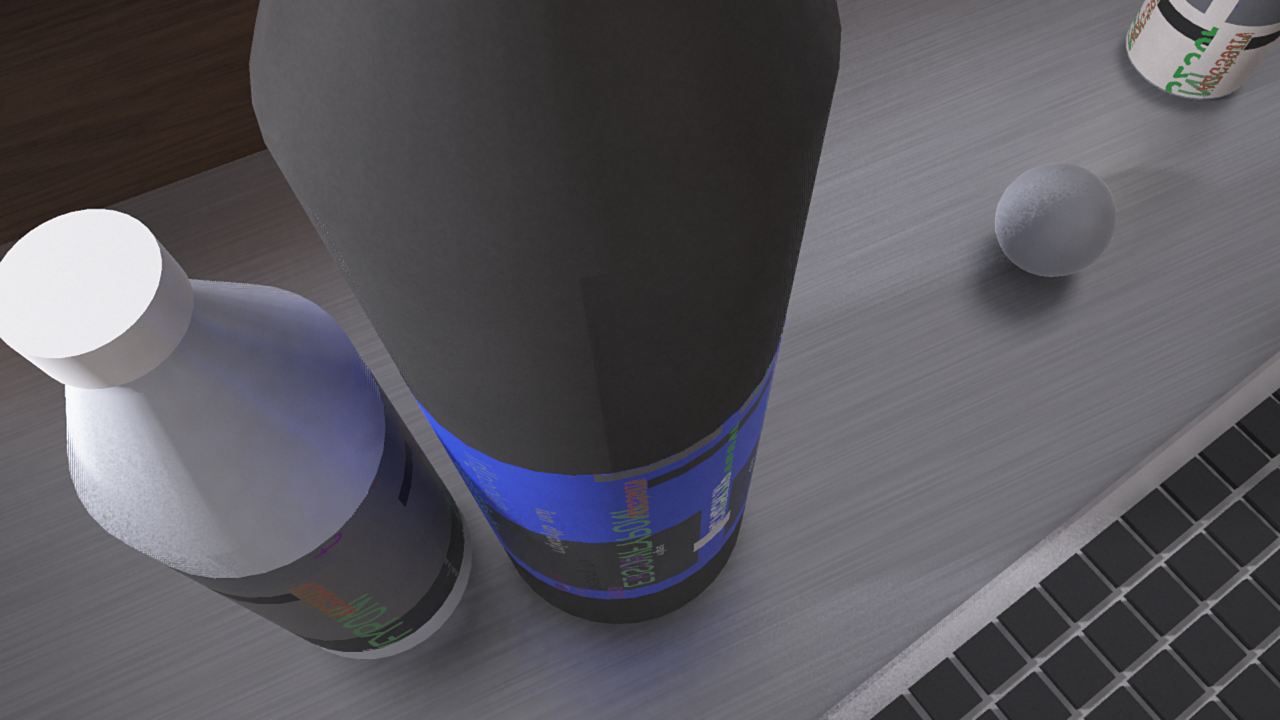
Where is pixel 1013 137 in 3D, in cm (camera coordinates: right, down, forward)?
(15.8, -9.4, 42.2)

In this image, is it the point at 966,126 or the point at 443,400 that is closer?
the point at 443,400

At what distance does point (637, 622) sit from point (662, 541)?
9.4 centimetres

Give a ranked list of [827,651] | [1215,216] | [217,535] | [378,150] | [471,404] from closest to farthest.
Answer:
[378,150]
[471,404]
[217,535]
[827,651]
[1215,216]

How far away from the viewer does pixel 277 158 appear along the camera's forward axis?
0.456ft

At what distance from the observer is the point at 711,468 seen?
0.22 m

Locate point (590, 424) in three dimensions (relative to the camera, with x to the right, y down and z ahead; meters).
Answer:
(-0.009, 0.011, 0.176)

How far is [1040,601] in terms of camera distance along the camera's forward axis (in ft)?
1.06

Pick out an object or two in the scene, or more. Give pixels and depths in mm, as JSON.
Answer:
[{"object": "ball", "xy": [1055, 219], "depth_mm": 359}]

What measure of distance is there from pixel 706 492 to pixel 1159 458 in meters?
0.20

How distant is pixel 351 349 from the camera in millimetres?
233

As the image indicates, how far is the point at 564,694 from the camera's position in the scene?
1.084ft

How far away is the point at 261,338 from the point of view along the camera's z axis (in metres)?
0.21

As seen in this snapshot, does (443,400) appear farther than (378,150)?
Yes

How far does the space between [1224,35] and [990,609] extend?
24.7cm

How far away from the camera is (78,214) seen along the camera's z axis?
0.18 metres

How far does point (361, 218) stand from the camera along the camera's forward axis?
0.430ft

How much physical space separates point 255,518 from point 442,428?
0.05m
